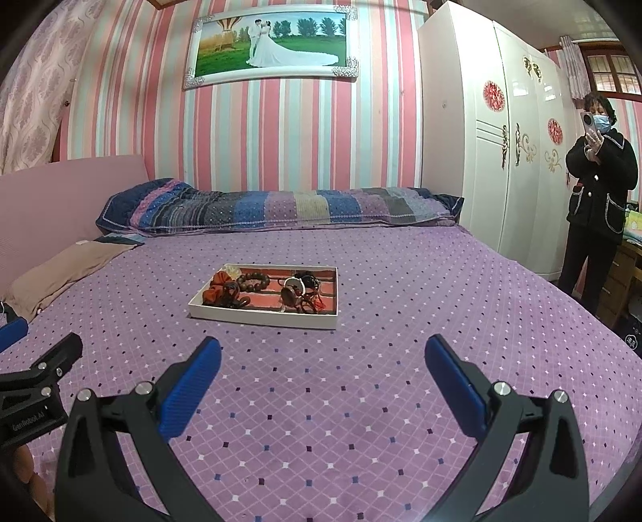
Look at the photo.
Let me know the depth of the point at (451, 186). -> 139.7 cm
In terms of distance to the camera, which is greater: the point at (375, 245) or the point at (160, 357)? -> The point at (375, 245)
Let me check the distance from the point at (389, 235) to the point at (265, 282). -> 70.2 cm
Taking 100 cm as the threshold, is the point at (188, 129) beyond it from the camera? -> Yes
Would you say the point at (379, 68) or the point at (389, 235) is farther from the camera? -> The point at (379, 68)
